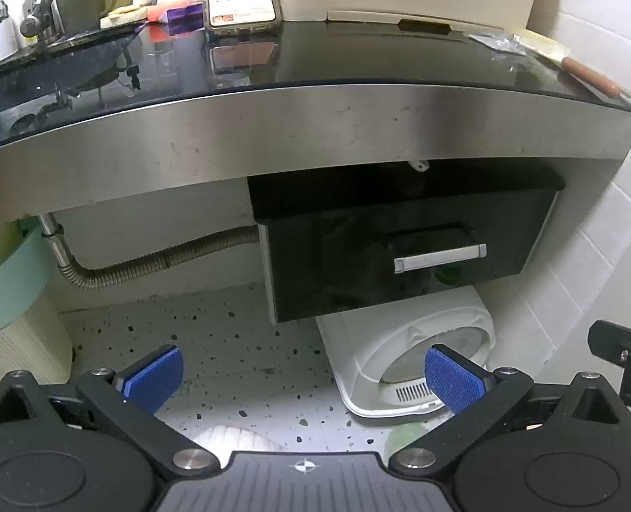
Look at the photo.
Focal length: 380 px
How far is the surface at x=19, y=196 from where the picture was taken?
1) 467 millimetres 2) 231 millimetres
2

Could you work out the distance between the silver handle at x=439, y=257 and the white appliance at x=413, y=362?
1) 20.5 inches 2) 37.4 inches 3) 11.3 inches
3

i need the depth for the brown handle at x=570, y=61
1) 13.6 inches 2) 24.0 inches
1

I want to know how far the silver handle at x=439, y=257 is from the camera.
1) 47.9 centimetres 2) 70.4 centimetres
1

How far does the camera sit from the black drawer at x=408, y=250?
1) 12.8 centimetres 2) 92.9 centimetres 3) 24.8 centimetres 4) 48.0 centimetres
4

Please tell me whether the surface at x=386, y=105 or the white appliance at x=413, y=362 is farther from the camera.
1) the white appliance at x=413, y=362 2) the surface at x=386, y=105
1

